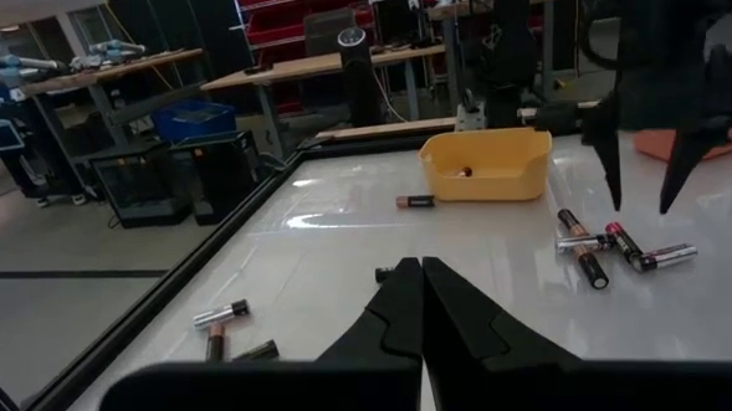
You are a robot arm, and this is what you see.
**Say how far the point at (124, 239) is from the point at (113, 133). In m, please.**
Around 1.089 m

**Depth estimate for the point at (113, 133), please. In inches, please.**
Around 127.9 in

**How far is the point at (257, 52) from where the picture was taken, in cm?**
Around 376.3 cm

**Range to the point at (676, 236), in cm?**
Around 35.8 cm

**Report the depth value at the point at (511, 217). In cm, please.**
Around 44.3 cm

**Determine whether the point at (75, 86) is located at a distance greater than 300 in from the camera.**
No

